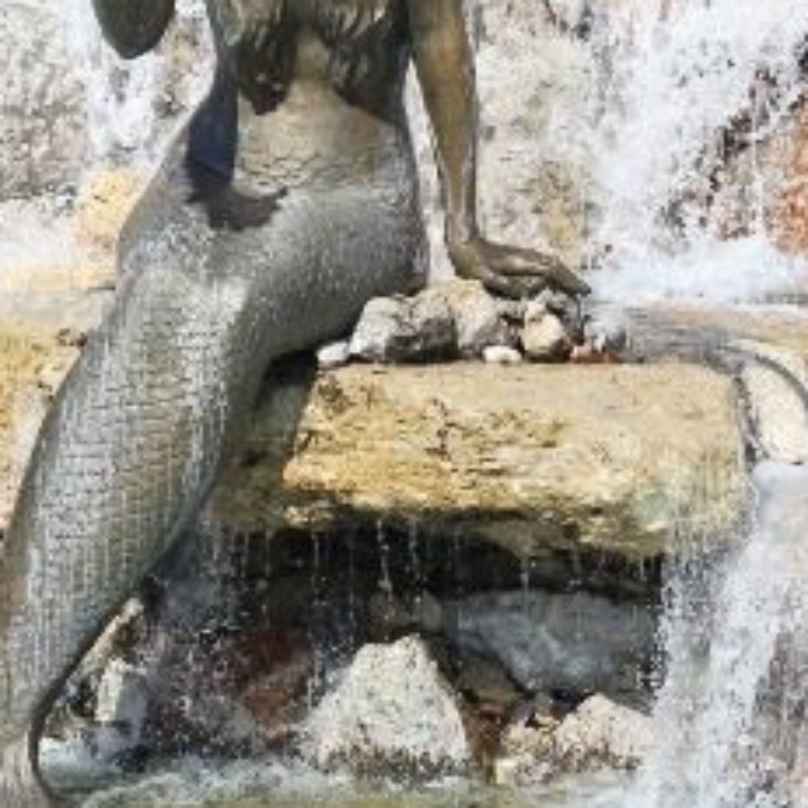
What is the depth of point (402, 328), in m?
5.414
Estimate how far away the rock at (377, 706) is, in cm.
541.0
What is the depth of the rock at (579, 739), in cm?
540.2
